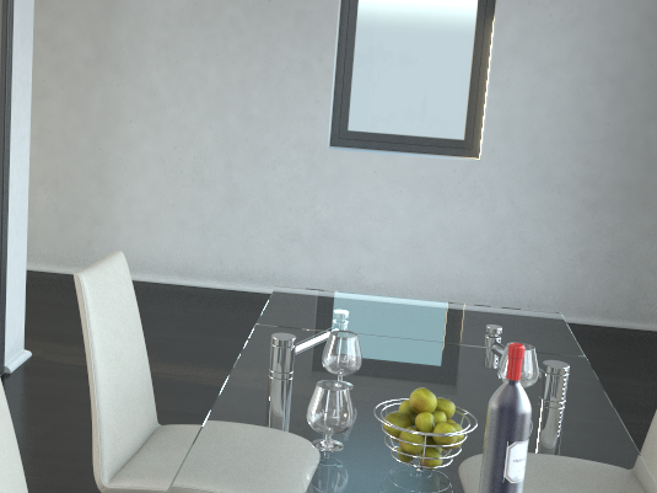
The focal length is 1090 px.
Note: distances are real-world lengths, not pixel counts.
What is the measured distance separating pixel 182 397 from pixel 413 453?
2.66 meters

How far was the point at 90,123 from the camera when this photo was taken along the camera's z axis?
6516 mm

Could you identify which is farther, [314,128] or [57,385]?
[314,128]

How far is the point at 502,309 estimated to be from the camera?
3.58 metres

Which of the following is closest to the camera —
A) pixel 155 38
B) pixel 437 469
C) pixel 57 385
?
pixel 437 469

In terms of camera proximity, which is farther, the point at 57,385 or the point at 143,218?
the point at 143,218

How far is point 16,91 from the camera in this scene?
4.59 meters

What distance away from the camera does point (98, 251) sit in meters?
6.66

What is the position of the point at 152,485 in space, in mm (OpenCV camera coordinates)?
(-426, 577, 2629)

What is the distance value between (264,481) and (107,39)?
4801mm

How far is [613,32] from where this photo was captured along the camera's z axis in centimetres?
621

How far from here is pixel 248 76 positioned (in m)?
6.40

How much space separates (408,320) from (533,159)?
128 inches

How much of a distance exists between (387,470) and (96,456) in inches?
33.0

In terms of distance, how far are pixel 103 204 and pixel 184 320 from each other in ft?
3.79

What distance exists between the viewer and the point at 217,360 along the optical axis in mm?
5211

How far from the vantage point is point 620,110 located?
629 cm

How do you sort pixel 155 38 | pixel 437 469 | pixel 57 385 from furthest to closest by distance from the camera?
pixel 155 38 > pixel 57 385 > pixel 437 469

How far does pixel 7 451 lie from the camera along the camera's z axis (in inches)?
77.1

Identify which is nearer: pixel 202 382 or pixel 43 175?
pixel 202 382

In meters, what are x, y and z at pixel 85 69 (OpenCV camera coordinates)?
(-1.46, -1.06, 6.45)

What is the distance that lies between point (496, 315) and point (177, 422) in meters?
1.52

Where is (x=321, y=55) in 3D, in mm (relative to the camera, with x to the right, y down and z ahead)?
(-44, -1112, 6344)
